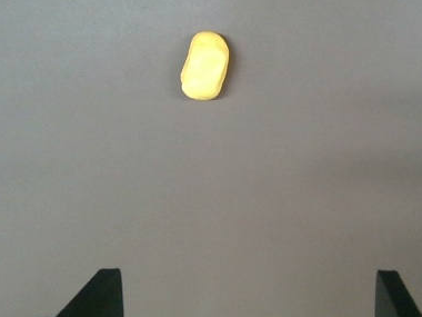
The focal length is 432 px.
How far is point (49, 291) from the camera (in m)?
0.687
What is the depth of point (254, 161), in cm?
63.6
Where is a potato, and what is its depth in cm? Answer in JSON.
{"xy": [208, 67], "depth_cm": 56.2}
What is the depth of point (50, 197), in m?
0.654
